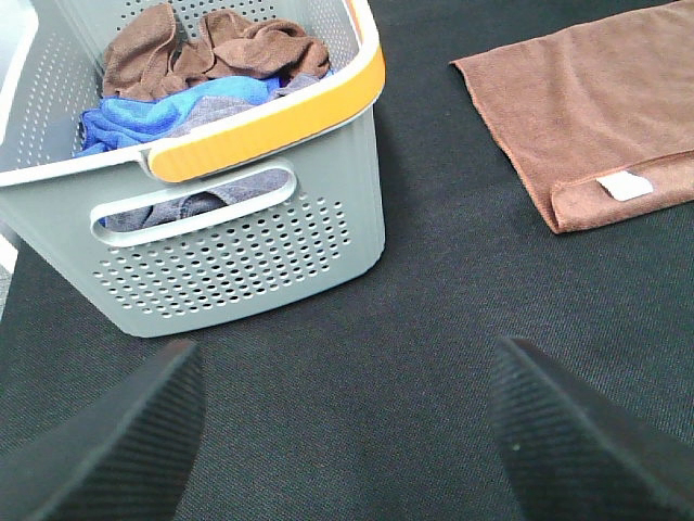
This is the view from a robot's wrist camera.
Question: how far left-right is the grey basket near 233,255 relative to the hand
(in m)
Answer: Maybe 0.073 m to the left.

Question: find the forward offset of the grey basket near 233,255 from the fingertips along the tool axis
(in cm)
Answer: Close to 23.7 cm.

